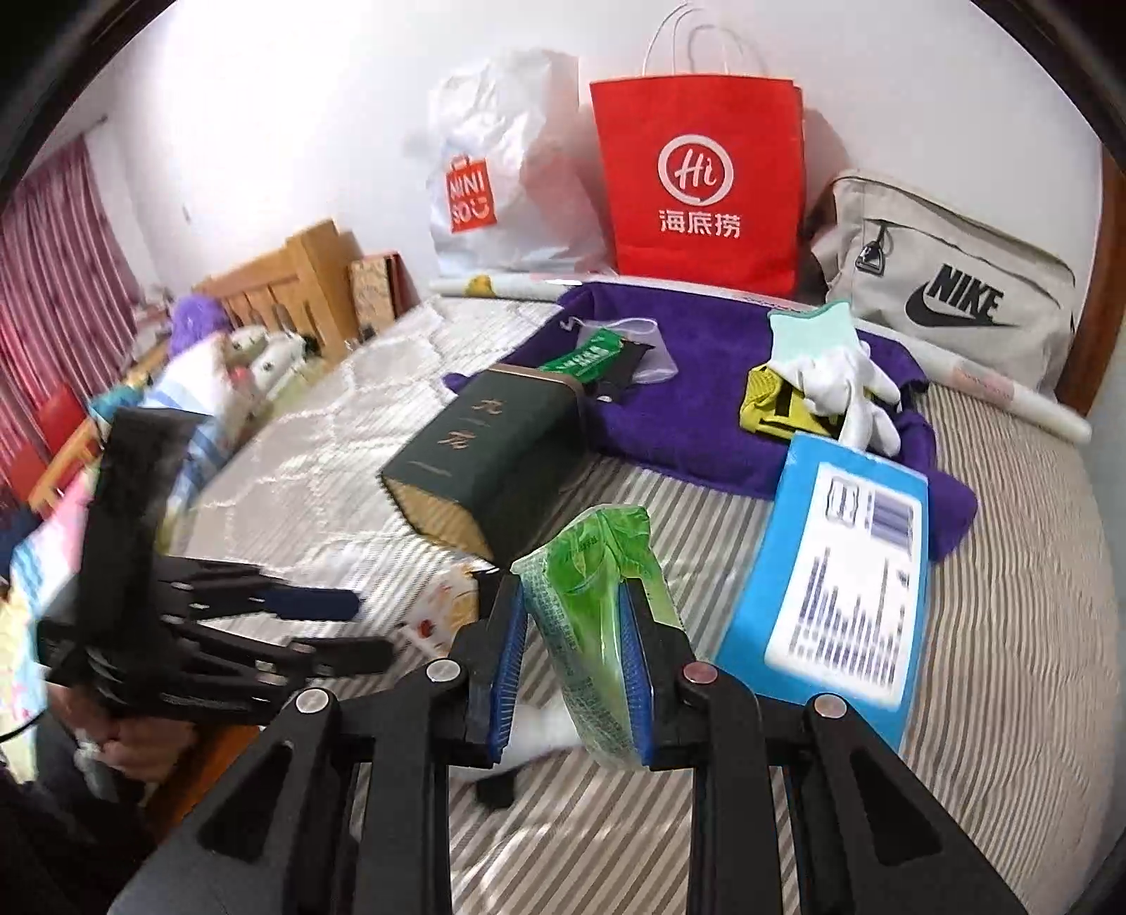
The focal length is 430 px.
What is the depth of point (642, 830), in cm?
14.7
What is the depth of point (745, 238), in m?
0.40
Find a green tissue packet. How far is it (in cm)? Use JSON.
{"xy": [572, 576], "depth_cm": 13.1}
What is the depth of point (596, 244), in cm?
50.7
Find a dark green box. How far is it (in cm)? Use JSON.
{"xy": [478, 481], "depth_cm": 22.3}
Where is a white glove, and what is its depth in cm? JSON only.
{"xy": [834, 379], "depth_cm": 23.3}
